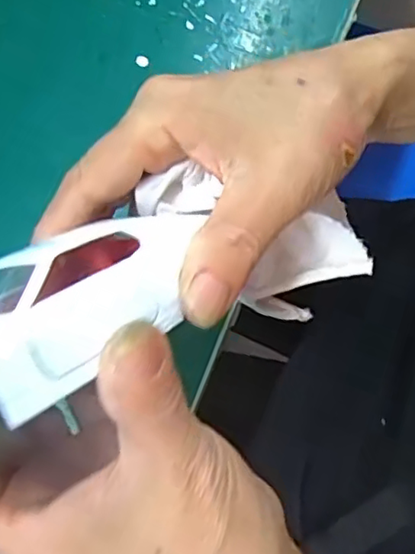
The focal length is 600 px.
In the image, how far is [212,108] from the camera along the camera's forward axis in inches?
7.17

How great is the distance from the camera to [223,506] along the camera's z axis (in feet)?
0.558

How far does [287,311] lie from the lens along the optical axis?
24.8cm

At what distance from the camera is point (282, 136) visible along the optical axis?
0.593 feet

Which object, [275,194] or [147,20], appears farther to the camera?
[147,20]

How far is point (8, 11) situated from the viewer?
31.8 centimetres

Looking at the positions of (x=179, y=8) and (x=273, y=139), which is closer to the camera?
(x=273, y=139)

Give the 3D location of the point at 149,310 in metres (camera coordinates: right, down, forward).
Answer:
(-0.015, 0.009, 0.165)

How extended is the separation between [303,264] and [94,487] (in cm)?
10.9

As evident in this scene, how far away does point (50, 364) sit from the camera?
14.3 centimetres

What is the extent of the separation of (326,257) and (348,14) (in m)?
0.161

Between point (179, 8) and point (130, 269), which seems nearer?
point (130, 269)

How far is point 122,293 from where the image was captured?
161 mm

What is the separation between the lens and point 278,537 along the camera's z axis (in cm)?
17.8

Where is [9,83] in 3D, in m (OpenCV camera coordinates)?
(-0.102, -0.100, 0.311)

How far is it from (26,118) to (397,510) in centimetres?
30.9

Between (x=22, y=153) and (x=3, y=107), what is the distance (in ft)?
0.086

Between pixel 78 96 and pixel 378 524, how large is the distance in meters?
0.307

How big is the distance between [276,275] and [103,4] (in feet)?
0.623

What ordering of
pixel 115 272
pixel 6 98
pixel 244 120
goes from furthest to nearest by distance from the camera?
1. pixel 6 98
2. pixel 244 120
3. pixel 115 272

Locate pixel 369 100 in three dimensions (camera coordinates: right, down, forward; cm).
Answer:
(5.4, -5.9, 19.3)

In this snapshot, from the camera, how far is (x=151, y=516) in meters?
0.166

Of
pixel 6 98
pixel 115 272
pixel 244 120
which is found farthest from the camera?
pixel 6 98
